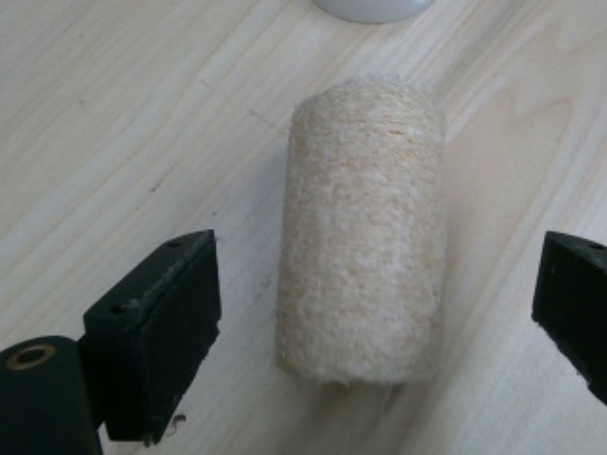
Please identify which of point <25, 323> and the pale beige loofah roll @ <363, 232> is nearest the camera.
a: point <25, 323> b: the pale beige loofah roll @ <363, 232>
b
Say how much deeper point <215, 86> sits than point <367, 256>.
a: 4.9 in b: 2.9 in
b
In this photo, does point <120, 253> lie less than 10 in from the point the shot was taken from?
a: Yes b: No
a
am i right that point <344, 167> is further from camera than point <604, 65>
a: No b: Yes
a
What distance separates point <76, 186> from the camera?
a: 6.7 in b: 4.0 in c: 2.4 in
a
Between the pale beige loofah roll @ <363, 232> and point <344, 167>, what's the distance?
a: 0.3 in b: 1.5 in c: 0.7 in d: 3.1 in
c
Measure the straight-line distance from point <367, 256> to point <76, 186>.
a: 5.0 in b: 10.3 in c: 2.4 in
a
